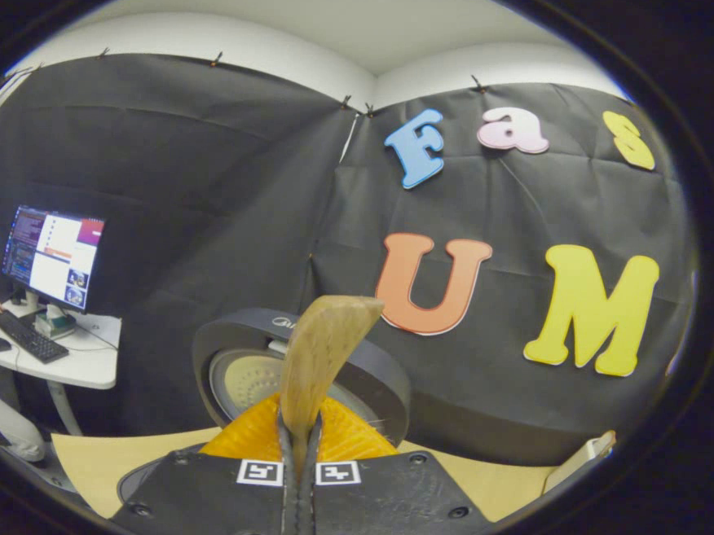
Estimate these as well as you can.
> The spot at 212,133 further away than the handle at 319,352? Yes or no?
yes
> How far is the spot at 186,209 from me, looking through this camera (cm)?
about 76.4 centimetres
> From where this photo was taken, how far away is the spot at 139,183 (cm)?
about 69.2 centimetres
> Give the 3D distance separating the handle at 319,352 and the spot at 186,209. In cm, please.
about 93.1 centimetres
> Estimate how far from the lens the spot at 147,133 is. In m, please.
about 0.672 metres
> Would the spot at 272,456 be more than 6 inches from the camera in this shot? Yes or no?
no
